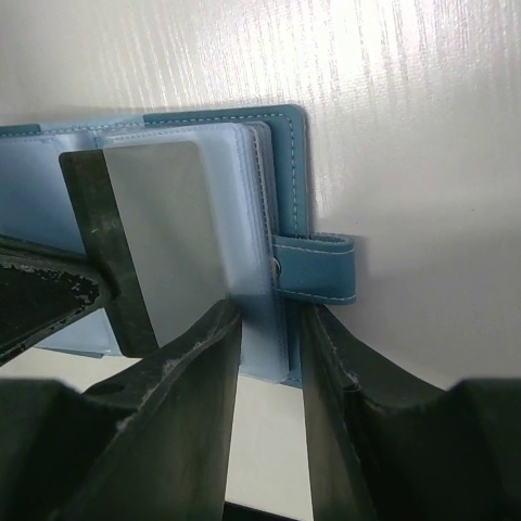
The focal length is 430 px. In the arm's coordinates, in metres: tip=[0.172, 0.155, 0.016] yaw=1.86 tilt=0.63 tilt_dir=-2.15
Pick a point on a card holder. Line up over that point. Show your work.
Card holder: at (1, 170)
Going straight down, the gripper lands at: (270, 310)
Gap right in the image ~ -0.107 m
Gap up in the image ~ 0.042 m
Image right, in the arm's axes = (cos(yaw), sin(yaw)) = (cos(1.86), sin(1.86)) = (-0.285, 0.958)
Image up, in the arm's axes = (-sin(yaw), cos(yaw)) = (-0.958, -0.285)
Move = gap right * image right + gap up * image up = -0.107 * (-0.285, 0.958) + 0.042 * (-0.958, -0.285) = (-0.010, -0.114) m
Goal = tip + move = (0.172, 0.155) + (-0.010, -0.114) = (0.162, 0.041) m
Distance to move = sqrt((-0.010)**2 + (-0.114)**2) = 0.114 m
Lined up to begin with (within 0.02 m)? 0.114 >= 0.02, so no
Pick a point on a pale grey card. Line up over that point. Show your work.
Pale grey card: at (157, 179)
Going straight down, the gripper lands at: (270, 310)
Gap right in the image ~ -0.036 m
Gap up in the image ~ 0.044 m
Image right, in the arm's axes = (cos(yaw), sin(yaw)) = (cos(1.86), sin(1.86)) = (-0.285, 0.958)
Image up, in the arm's axes = (-sin(yaw), cos(yaw)) = (-0.958, -0.285)
Move = gap right * image right + gap up * image up = -0.036 * (-0.285, 0.958) + 0.044 * (-0.958, -0.285) = (-0.032, -0.047) m
Goal = tip + move = (0.172, 0.155) + (-0.032, -0.047) = (0.140, 0.108) m
Distance to move = sqrt((-0.032)**2 + (-0.047)**2) = 0.057 m
Lined up to begin with (within 0.02 m)? 0.057 >= 0.02, so no
